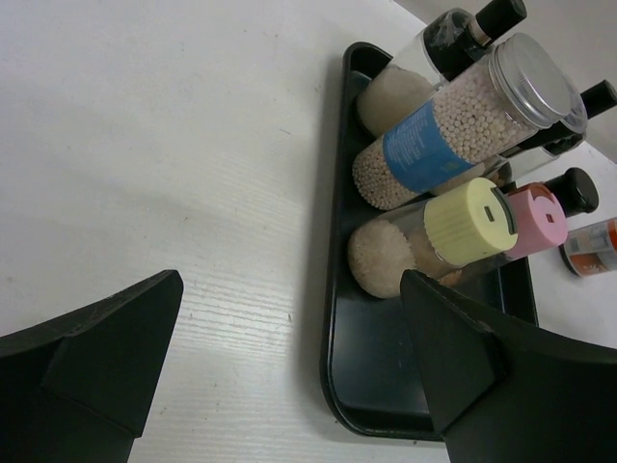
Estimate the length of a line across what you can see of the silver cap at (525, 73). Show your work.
True size ~ 5.5 cm
Edges: (501, 44), (562, 118)
Size in the image = sqrt((562 - 501)**2 + (118 - 44)**2) = 96 px
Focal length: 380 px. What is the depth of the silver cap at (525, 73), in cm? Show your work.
Distance = focal length * true size / size in the image = 380 * 5.5 / 96 = 21.8 cm
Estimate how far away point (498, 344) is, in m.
0.076
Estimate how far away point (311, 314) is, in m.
0.261
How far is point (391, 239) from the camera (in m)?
0.256
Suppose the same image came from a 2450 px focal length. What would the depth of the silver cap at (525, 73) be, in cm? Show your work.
Distance = focal length * true size / size in the image = 2450 * 5.5 / 96 = 140.4 cm
